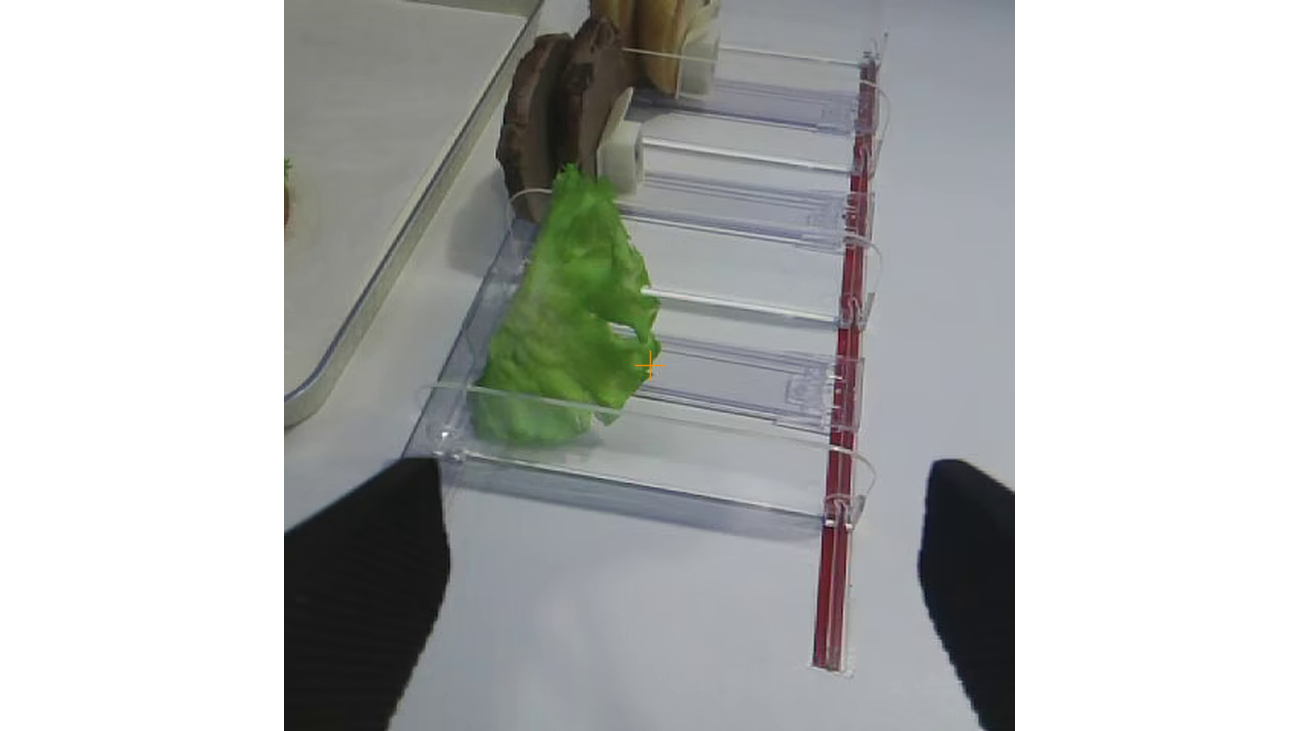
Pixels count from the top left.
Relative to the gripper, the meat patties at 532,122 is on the left.
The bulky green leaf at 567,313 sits 29 centimeters from the camera.
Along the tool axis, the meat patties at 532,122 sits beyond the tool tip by 25 centimeters.
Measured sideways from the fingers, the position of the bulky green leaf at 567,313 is 5 centimeters to the left.
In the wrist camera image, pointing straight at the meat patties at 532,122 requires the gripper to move up.
